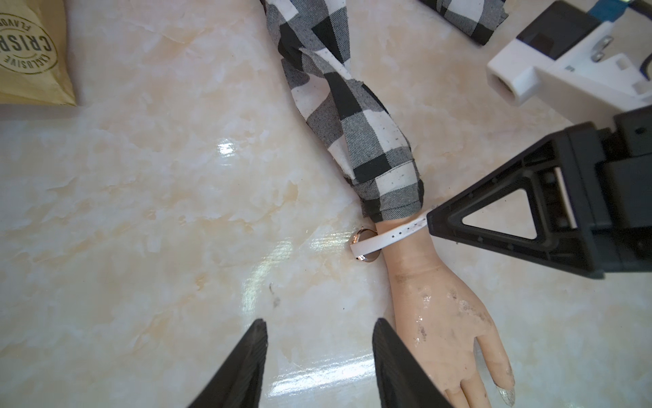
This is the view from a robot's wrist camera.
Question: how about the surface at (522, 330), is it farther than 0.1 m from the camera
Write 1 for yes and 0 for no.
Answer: 1

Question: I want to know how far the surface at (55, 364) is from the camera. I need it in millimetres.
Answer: 189 mm.

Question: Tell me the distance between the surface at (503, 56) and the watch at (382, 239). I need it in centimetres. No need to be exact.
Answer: 13 cm.

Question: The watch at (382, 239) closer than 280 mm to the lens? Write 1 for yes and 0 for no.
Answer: 1

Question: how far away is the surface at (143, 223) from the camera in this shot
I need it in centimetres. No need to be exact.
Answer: 21 cm.

